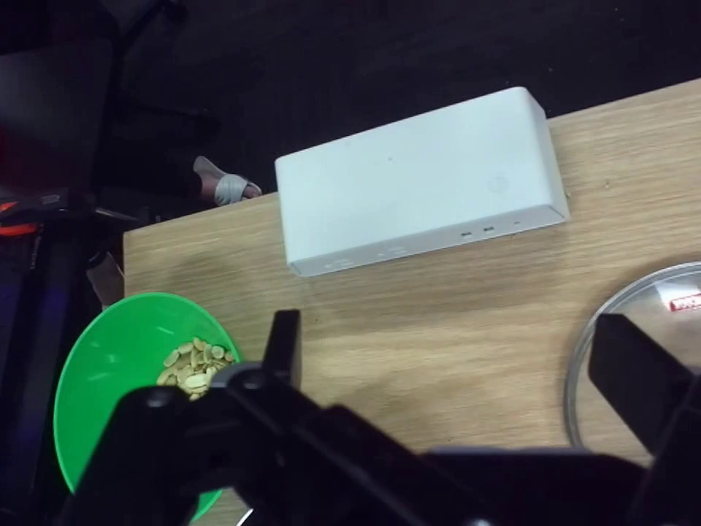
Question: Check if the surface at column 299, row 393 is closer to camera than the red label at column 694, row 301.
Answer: Yes

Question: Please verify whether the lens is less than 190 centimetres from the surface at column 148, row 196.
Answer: Yes

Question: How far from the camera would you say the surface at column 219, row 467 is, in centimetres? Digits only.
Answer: 11.4

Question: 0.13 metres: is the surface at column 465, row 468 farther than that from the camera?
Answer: No

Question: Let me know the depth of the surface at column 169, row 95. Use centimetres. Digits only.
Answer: 153.5

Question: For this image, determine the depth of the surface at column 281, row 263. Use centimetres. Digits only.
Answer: 41.2

